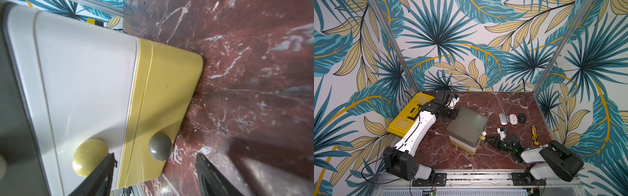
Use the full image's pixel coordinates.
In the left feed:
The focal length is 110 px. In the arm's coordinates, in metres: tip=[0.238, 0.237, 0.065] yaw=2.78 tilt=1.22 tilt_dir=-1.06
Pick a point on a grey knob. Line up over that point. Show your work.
Grey knob: at (160, 146)
Going straight down, the gripper lands at: (203, 151)
Error right in the picture ≈ -0.020 m
Error up in the picture ≈ 0.004 m
Picture right, in the arm's axes = (cos(yaw), sin(yaw)) = (cos(2.78), sin(2.78)) = (-0.935, 0.354)
Picture up, in the arm's axes = (-sin(yaw), cos(yaw)) = (-0.354, -0.935)
Move = error right × picture right + error up × picture up = -0.020 × (-0.935, 0.354) + 0.004 × (-0.354, -0.935) = (0.017, -0.011) m
New position = tip + move = (0.238, 0.237) + (0.017, -0.011) = (0.255, 0.226) m
Length of the move = √(0.017² + (-0.011)²) = 0.02025 m
Lined up already (within 0.02 m)? 0.02025 ≥ 0.02, so no
